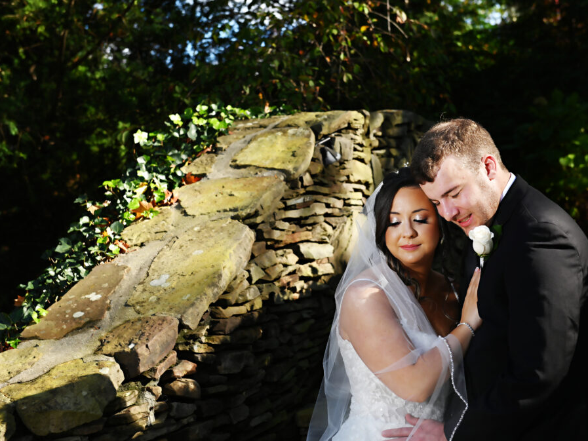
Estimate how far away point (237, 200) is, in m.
3.842
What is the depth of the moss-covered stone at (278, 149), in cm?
419.8
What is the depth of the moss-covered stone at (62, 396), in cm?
288.0
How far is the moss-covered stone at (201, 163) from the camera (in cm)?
415.0
